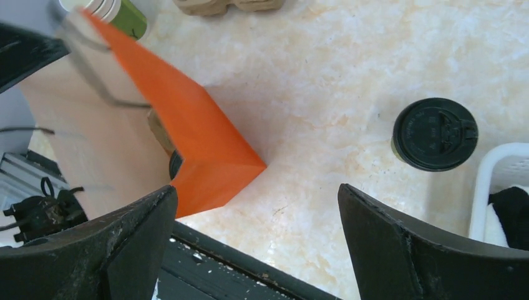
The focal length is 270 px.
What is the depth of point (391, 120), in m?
0.439
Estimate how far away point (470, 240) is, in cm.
7.6
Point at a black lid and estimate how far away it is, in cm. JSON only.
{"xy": [436, 126], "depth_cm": 31.5}
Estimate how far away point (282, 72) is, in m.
0.494
